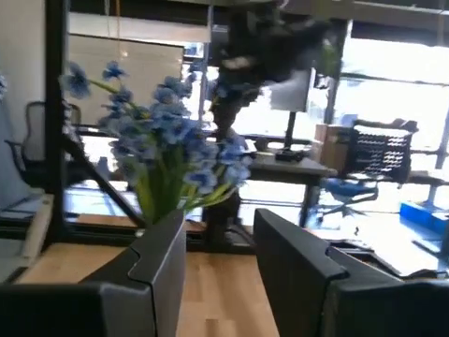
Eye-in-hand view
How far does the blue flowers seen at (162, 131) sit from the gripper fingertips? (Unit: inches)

approximately 10.1 inches

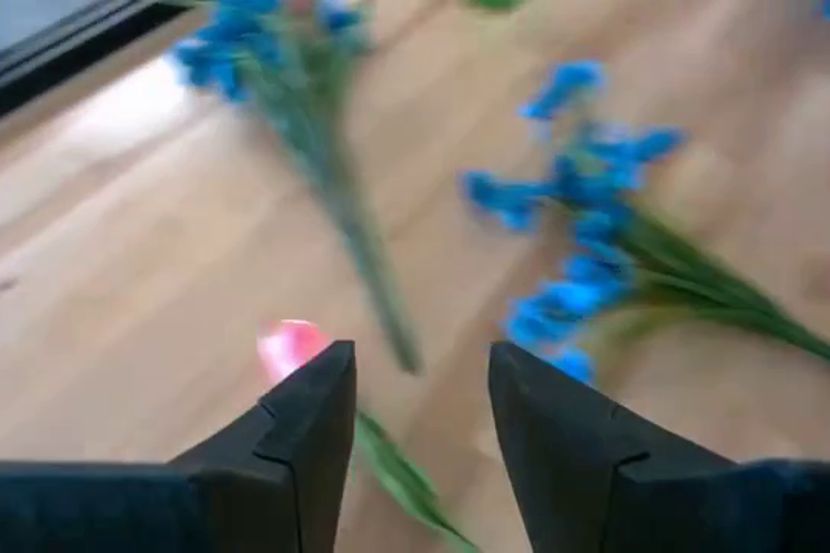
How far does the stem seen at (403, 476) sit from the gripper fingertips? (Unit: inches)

approximately 6.2 inches

